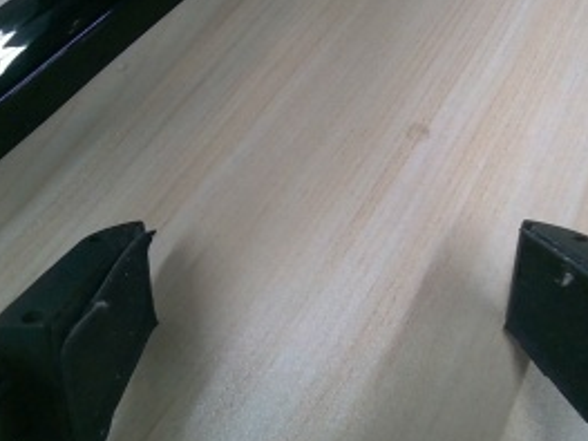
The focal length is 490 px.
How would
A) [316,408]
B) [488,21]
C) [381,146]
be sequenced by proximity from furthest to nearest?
[488,21] > [381,146] > [316,408]

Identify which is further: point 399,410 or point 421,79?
point 421,79

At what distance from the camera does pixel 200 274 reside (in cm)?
10.9

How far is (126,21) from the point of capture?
13.8 centimetres

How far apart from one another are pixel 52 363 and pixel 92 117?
3.39 inches

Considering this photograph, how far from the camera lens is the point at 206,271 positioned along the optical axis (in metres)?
0.11

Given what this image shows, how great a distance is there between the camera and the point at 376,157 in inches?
4.96

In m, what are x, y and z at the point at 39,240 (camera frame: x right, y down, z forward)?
(-0.059, 0.005, 0.111)

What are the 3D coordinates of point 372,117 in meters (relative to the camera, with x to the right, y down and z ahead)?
(0.021, -0.028, 0.132)

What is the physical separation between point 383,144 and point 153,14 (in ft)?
0.26

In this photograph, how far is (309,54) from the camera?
0.469 feet

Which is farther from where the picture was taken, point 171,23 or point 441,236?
point 171,23

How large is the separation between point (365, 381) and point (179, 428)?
0.04 meters

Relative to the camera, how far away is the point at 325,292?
10.8 cm

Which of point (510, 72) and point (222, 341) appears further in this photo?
point (510, 72)

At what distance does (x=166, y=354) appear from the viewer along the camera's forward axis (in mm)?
100

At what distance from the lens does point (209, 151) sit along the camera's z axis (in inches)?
4.93

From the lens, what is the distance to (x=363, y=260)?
11.2cm

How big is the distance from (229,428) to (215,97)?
8.5 cm

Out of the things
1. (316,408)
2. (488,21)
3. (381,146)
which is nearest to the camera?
(316,408)

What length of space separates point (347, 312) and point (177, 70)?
84mm

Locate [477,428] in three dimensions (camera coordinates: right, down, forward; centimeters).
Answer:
(3.6, 4.1, 9.6)

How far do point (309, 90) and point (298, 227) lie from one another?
0.142 feet
